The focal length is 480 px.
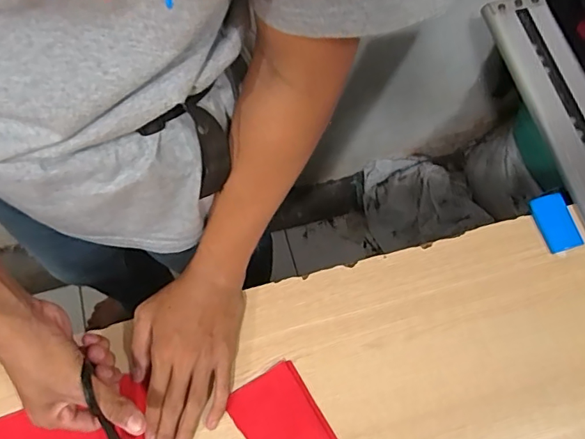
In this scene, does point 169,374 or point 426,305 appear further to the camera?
point 426,305

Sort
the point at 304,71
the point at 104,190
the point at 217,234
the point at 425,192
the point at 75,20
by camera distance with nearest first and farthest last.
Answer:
1. the point at 75,20
2. the point at 304,71
3. the point at 104,190
4. the point at 217,234
5. the point at 425,192

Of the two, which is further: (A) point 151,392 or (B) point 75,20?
(A) point 151,392

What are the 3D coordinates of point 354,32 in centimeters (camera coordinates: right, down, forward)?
(3.7, -11.1, 29.6)

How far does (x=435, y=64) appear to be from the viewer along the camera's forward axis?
108.6 cm

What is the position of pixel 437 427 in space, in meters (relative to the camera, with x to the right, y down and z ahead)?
(0.152, 0.219, 0.486)

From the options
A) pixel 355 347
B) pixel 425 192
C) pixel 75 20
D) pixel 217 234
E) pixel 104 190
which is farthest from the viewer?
pixel 425 192

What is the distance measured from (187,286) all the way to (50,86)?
249mm

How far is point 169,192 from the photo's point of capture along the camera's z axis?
0.419 metres

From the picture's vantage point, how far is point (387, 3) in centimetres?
28.1

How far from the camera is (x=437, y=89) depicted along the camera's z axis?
1155 mm

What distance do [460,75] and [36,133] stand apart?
1.002 metres

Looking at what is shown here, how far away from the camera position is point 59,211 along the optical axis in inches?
16.76

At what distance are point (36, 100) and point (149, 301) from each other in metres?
0.259

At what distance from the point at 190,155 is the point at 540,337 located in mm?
421

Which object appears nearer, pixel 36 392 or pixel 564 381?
pixel 36 392

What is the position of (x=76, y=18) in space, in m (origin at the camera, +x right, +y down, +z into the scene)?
(-0.119, -0.110, 0.283)

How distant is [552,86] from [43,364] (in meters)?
0.657

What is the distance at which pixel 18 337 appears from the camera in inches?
15.60

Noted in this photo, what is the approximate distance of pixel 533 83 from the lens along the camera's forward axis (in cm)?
63.6

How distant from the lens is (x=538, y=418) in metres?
0.486

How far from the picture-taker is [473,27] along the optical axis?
0.984m

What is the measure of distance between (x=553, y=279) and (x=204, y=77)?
44.3 cm
